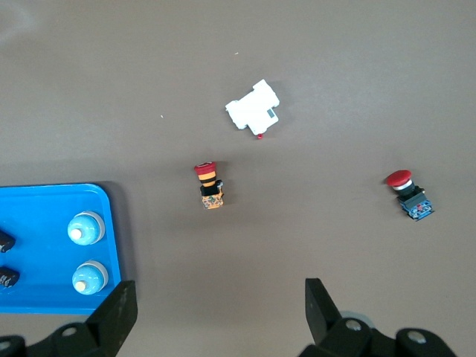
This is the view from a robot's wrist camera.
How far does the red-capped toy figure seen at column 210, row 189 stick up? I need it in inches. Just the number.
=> 1.3
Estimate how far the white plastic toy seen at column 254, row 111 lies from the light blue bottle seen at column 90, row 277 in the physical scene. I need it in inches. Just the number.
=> 17.1
